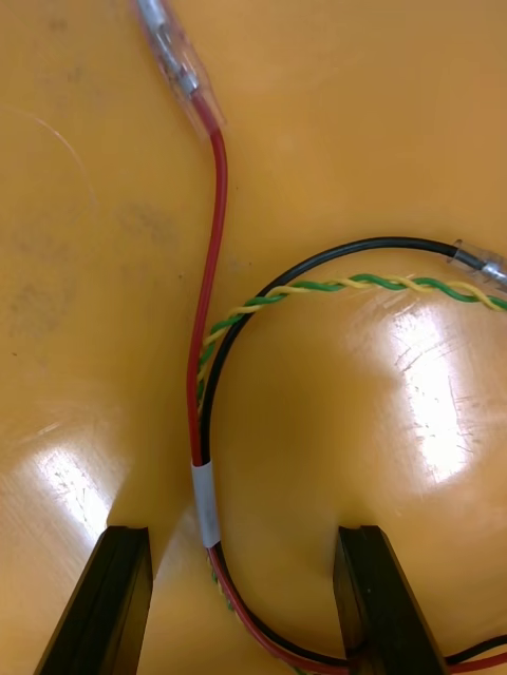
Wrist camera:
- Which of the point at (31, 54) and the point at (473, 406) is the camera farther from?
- the point at (473, 406)
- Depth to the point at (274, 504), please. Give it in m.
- 0.096 metres
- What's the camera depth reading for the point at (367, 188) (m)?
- 0.072 metres
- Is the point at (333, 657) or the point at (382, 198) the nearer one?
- the point at (382, 198)
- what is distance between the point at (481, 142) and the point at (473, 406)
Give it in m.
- 0.051 metres
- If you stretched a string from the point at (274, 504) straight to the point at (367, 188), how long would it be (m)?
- 0.070 metres
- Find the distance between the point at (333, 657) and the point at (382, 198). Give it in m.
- 0.121 metres
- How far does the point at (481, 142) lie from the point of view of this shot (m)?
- 0.069 metres
